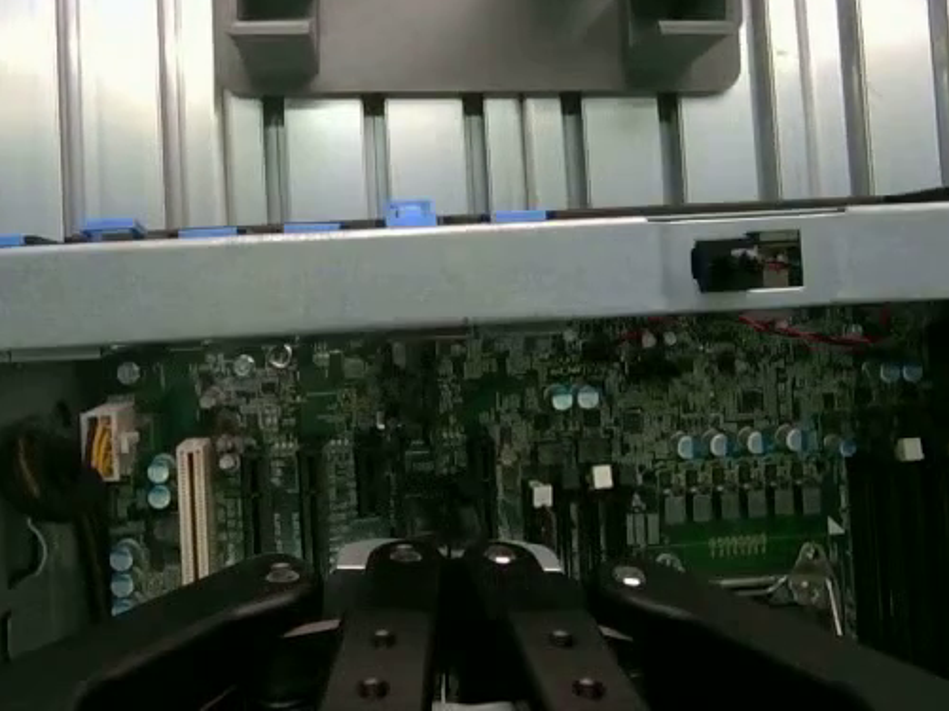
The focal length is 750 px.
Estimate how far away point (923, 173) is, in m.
0.307
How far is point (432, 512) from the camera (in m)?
0.271
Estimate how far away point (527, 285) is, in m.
0.126
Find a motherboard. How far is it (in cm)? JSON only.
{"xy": [677, 440], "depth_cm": 27.3}
